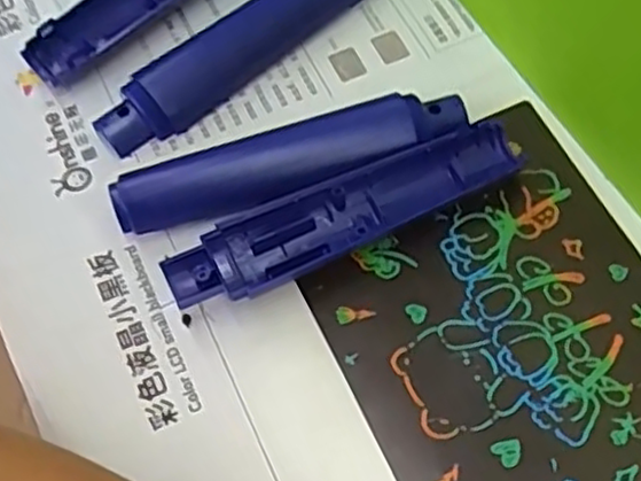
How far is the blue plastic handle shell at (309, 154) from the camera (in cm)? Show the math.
Edge pixels: (115, 212), (465, 110)
Physical size ≈ 16.9 cm
Apparent size = √((465 - 115)² + (212 - 110)²) = 365 px
Focal length ≈ 790 px
Depth = focal length × physical size / apparent size = 790 × 16.9 / 365 = 36.6 cm
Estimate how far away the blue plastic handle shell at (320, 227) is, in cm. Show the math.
Edge pixels: (170, 290), (507, 141)
Physical size ≈ 16.7 cm
Apparent size = √((507 - 170)² + (290 - 141)²) = 368 px
Depth = focal length × physical size / apparent size = 790 × 16.7 / 368 = 35.9 cm
